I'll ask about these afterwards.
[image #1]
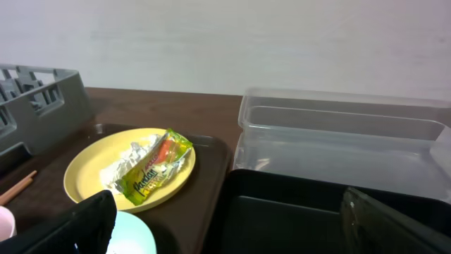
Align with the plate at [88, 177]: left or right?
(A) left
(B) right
A

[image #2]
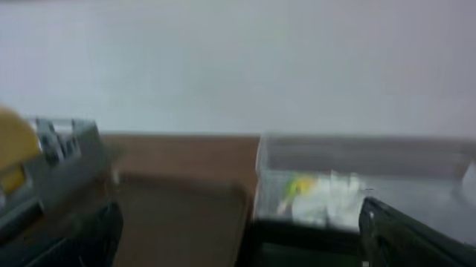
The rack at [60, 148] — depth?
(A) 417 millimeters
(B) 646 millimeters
A

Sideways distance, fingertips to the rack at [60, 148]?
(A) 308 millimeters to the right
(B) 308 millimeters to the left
B

